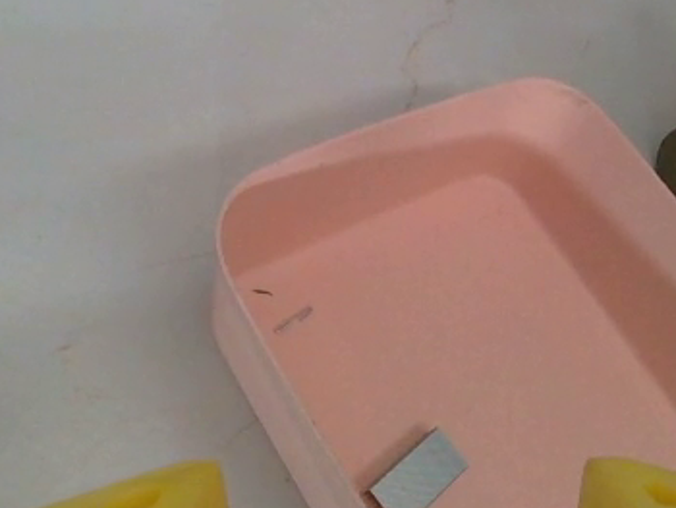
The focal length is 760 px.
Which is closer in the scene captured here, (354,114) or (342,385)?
(342,385)

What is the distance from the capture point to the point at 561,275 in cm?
24.2

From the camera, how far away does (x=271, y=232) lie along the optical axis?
0.20 meters

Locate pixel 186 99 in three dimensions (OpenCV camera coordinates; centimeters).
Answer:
(-4.5, -4.6, 22.7)

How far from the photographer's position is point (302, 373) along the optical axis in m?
0.20

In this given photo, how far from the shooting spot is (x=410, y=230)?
0.23 meters

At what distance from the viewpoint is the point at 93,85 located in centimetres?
21.9

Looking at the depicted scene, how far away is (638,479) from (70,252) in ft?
0.50

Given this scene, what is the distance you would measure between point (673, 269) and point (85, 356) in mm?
161

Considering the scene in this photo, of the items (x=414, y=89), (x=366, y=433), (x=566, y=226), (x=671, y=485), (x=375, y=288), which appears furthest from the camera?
(x=414, y=89)

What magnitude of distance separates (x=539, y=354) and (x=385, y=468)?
6.2 centimetres

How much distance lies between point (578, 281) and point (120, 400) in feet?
0.47

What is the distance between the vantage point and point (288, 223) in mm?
205

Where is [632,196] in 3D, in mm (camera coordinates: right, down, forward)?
(87, -17, 219)

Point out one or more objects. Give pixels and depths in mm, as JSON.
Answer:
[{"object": "pink tray", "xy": [545, 122], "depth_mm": 229}]

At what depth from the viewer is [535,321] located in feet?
0.75

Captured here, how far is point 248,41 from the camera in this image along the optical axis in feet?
0.81

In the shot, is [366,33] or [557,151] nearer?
[557,151]
